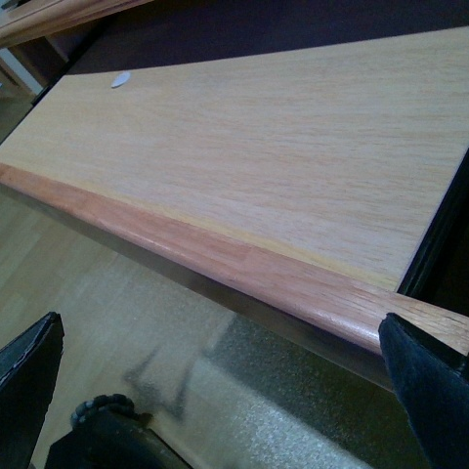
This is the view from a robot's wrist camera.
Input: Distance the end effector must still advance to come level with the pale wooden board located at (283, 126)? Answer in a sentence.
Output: Looking down the gripper's axis, the fingertips are behind the pale wooden board located at (283, 126) by 15.8 cm.
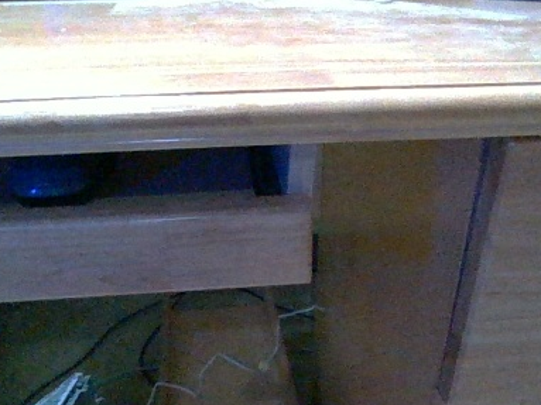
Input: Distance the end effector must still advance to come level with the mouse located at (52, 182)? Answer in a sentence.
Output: Looking down the gripper's axis, the fingertips are behind the mouse located at (52, 182) by 19.5 cm.
